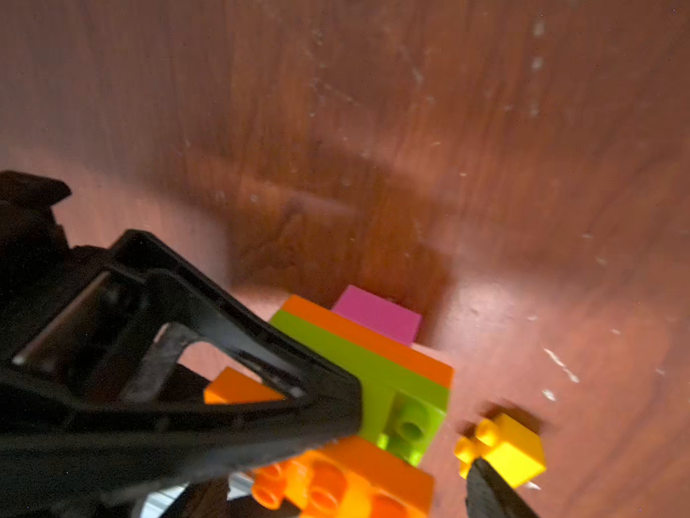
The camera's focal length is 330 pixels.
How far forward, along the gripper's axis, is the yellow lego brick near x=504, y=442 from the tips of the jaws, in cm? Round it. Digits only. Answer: 4
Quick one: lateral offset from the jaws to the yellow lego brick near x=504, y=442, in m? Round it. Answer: right by 0.06
